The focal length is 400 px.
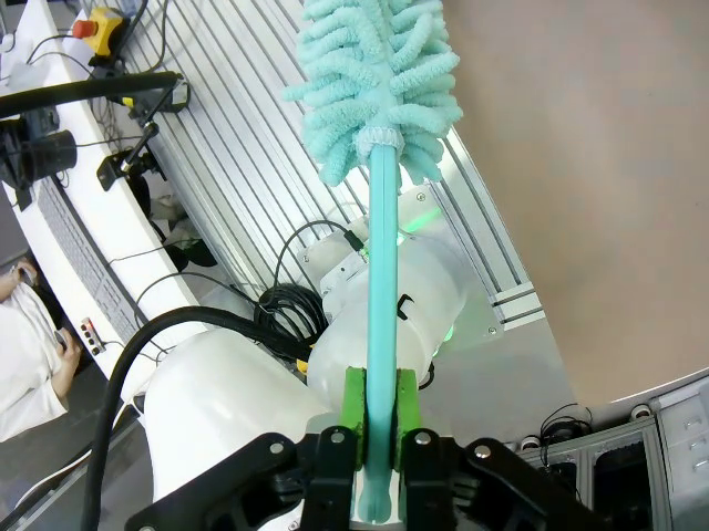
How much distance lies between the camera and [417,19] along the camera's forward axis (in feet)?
0.448

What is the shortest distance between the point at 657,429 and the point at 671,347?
3.842 feet

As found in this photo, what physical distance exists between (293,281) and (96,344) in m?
0.652

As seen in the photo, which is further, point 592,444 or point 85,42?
point 592,444

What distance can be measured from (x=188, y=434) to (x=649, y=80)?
438 millimetres

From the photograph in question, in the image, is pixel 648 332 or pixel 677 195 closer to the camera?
pixel 677 195

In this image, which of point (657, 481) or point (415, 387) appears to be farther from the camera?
point (657, 481)

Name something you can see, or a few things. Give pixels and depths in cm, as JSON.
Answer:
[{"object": "teal fluffy duster", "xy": [372, 77], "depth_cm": 12.8}]

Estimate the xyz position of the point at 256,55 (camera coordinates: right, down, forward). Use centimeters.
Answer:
(-14.2, -31.9, 50.9)

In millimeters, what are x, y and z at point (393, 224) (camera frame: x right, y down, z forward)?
(13, -17, 130)

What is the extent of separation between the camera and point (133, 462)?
4.809ft

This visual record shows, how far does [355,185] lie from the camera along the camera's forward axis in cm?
53.6

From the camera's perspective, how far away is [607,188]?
11.31 inches

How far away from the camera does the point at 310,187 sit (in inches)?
22.23

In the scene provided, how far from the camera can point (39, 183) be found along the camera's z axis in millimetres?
700

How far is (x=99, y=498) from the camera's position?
0.341m

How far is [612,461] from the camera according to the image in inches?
43.42

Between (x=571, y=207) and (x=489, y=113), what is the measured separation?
0.353ft
